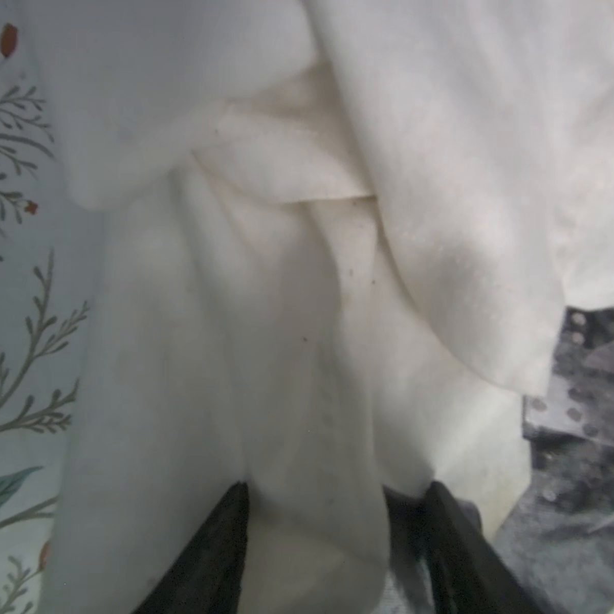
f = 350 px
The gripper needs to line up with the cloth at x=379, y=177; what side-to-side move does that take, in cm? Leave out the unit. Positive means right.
1.1
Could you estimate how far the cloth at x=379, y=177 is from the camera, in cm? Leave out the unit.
7.9
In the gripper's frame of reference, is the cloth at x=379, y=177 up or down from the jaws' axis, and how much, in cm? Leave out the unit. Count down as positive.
-7.7
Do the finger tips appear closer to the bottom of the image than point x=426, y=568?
no
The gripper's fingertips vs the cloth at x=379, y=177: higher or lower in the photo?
lower
